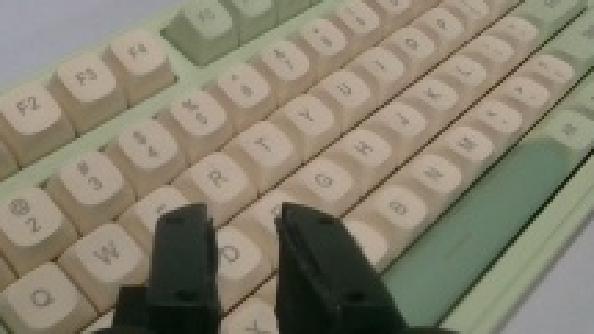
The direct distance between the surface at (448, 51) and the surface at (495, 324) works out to 99 mm.
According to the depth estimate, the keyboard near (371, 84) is 197 mm from the camera.
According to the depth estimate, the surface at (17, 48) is 210 mm from the camera.
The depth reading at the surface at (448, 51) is 223 mm.
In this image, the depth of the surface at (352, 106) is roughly 186 mm.
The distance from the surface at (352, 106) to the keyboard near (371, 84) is 15 mm.
